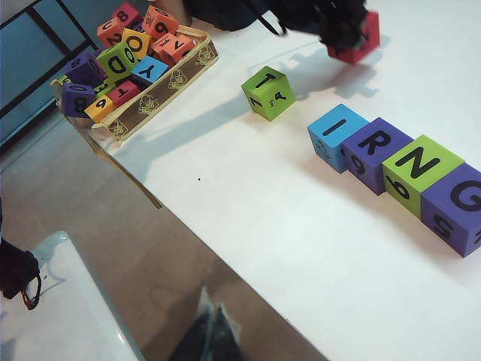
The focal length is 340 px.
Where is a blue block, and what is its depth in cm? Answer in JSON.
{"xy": [340, 123], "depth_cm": 38.8}
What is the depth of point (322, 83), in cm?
52.1
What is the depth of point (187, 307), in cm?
124.6
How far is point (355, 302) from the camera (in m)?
0.319
